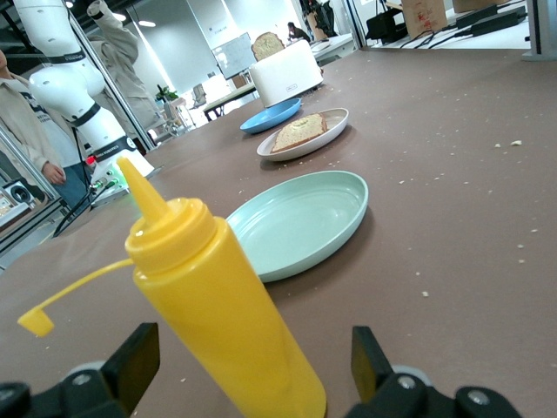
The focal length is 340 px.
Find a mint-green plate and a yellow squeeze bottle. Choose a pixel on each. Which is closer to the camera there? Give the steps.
Mint-green plate: pixel (294, 224), depth ≈ 40.6 cm
Yellow squeeze bottle: pixel (194, 272), depth ≈ 13.1 cm
Depths: 13.1 < 40.6
Closer to the camera: yellow squeeze bottle
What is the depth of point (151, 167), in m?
1.140
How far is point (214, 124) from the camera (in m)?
1.526
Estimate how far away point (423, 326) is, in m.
0.221
